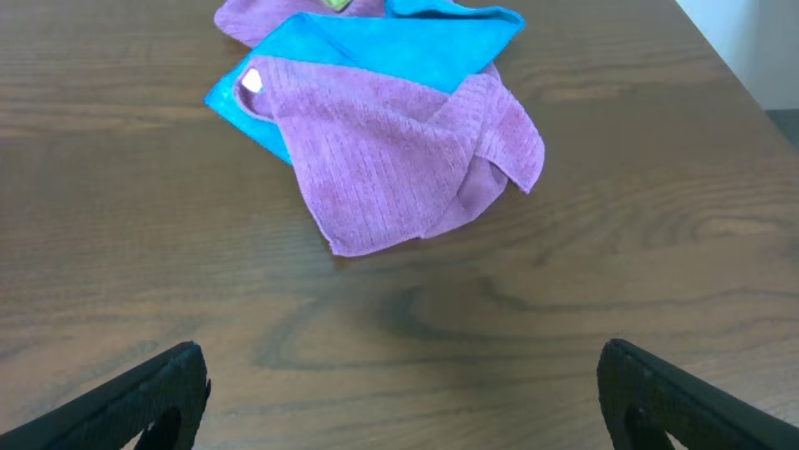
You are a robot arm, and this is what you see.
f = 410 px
Q1. Tell me if the tool tip is pointed at the blue cloth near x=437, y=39 with no more than 48 mm of miss.
(A) Yes
(B) No
A1. (B)

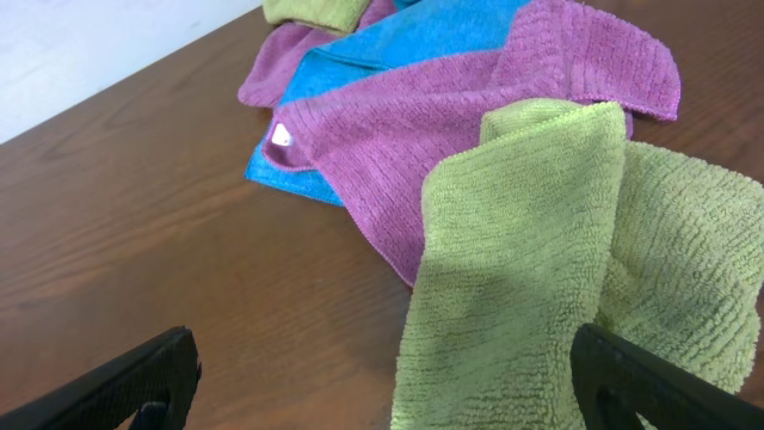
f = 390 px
Q2. Tell me if the tool tip is pointed at the purple cloth near x=293, y=40 with no more than 50 mm of miss.
(A) No
(B) Yes
A2. (A)

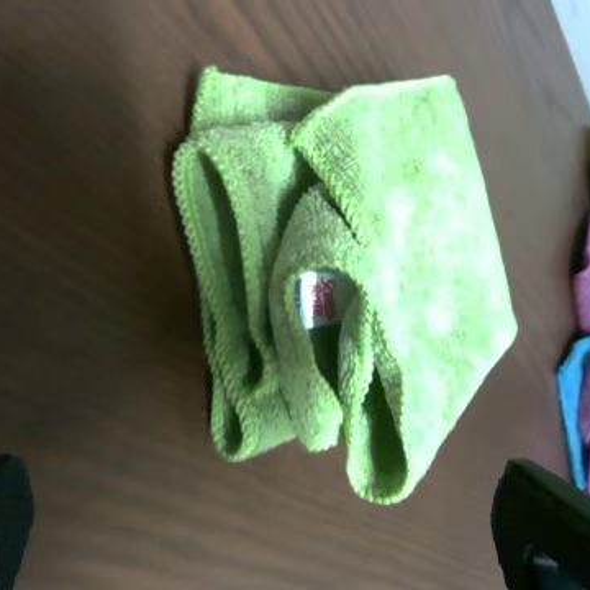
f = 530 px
Q3. Tell me if the tool tip is pointed at the small white tag with no more than 10 mm of miss.
(A) No
(B) Yes
A3. (A)

